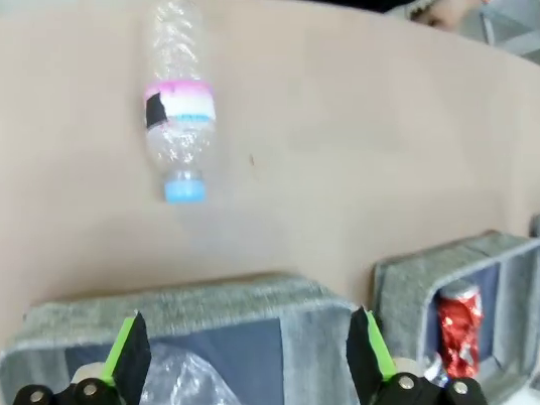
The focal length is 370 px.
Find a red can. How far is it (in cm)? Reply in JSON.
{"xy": [460, 301], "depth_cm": 34.9}
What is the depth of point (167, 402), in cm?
27.8
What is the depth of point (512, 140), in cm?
42.9
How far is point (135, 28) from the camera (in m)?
0.298
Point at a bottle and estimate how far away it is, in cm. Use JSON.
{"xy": [180, 115], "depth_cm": 26.4}
